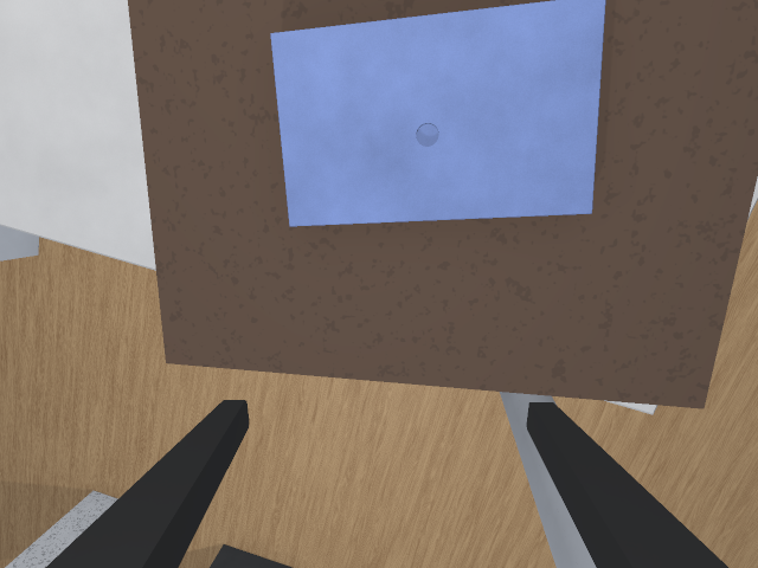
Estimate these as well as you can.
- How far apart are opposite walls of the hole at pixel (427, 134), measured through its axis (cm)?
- 1.4 centimetres
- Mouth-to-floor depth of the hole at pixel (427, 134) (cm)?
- 0.4 centimetres
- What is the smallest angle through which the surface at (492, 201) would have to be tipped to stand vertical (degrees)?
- 90°
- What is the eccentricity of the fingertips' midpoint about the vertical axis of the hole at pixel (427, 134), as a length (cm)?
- 10.4 centimetres
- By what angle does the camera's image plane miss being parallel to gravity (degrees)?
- 75°
